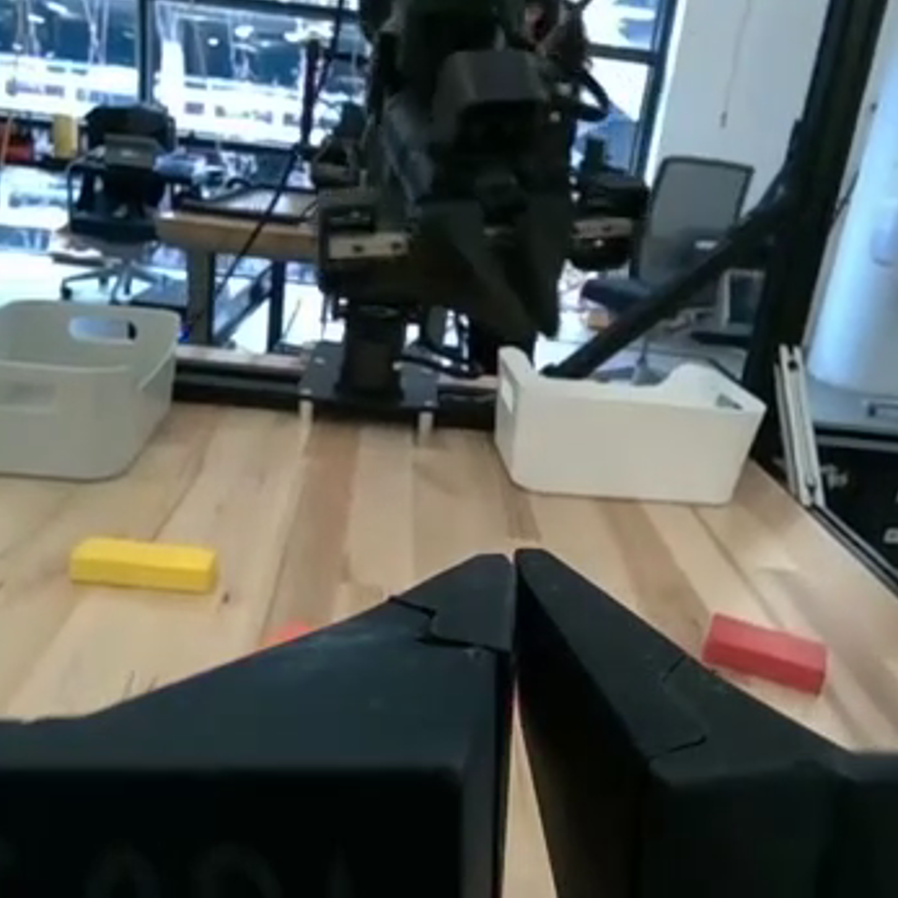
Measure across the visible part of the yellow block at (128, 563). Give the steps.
Real size ≈ 7.8 cm
Opposite edges: (71, 558), (215, 571)
Apparent size = sqrt((215 - 71)^2 + (571 - 558)^2) = 145 px
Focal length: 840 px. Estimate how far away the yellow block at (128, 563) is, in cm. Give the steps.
Distance = focal length * real size / apparent size = 840 * 7.8 / 145 = 45.2 cm
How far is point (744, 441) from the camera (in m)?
0.640
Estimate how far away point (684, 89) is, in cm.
426.8
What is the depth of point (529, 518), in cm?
59.5
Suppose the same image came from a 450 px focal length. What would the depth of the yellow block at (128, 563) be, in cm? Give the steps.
Distance = focal length * real size / apparent size = 450 * 7.8 / 145 = 24.2 cm
